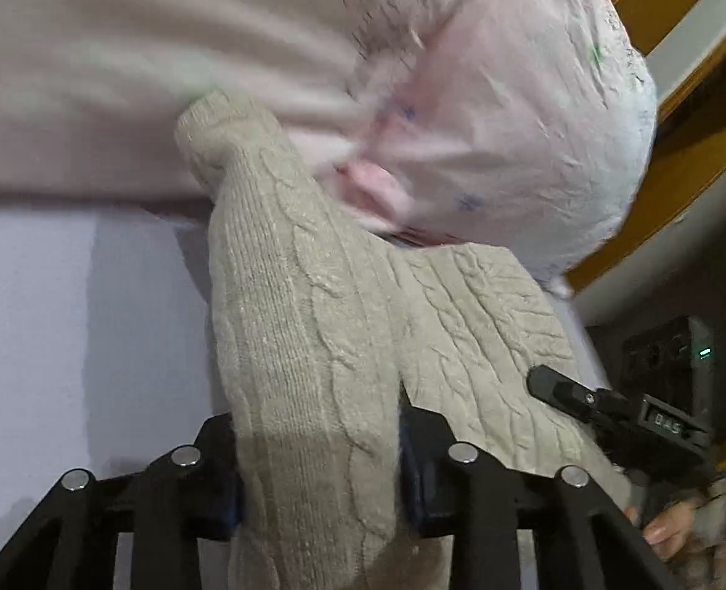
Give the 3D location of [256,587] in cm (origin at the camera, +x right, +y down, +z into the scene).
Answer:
(-2.4, 7.2, 7.0)

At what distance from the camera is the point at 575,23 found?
22.5cm

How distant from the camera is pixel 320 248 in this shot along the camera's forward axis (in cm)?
10.5

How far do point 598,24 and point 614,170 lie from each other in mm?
166

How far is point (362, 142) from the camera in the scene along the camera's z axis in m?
0.258

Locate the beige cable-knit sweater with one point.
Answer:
(327, 330)

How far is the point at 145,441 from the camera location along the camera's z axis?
0.404 ft

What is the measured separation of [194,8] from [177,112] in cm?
5.0

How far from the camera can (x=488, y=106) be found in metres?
0.255

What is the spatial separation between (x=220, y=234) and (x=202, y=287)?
0.264ft

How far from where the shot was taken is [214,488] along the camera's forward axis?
0.070 m

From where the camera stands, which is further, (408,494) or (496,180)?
(496,180)

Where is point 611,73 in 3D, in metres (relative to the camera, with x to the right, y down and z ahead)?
(0.247, -0.210, 0.263)

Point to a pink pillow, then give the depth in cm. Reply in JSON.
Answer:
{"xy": [511, 132], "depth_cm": 26.7}

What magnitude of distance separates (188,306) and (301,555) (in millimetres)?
131

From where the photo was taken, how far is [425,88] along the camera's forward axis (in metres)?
0.261

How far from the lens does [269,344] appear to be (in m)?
0.089

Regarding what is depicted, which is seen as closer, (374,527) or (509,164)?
(374,527)

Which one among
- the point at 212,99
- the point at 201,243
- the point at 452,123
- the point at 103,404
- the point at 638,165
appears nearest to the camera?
the point at 103,404
